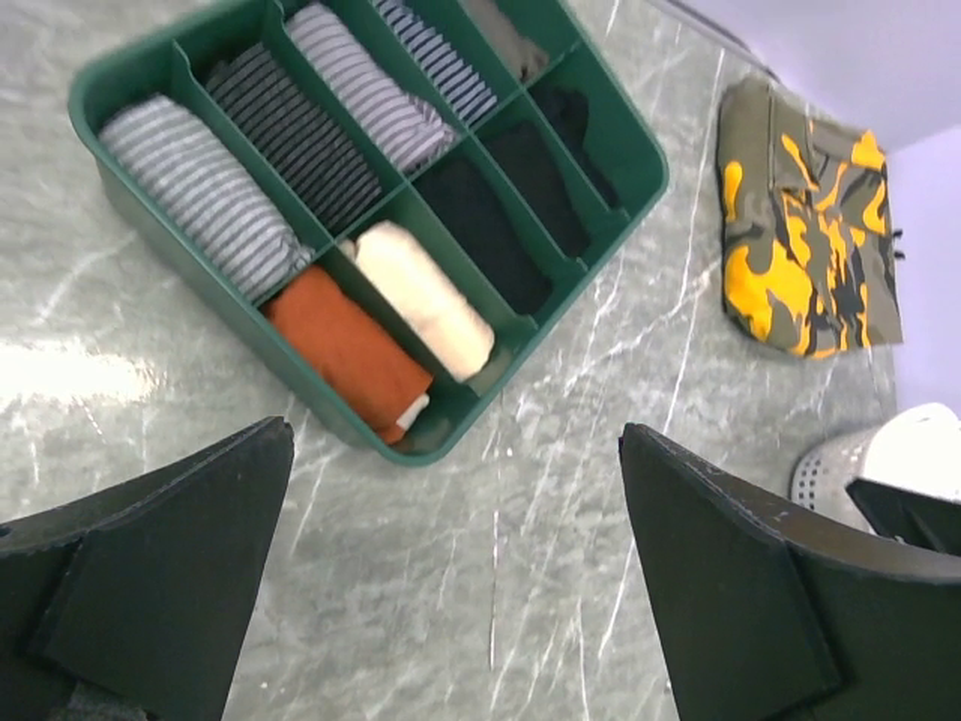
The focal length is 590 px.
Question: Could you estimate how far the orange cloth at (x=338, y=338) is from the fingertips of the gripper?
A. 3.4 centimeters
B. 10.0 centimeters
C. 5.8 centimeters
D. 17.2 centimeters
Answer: D. 17.2 centimeters

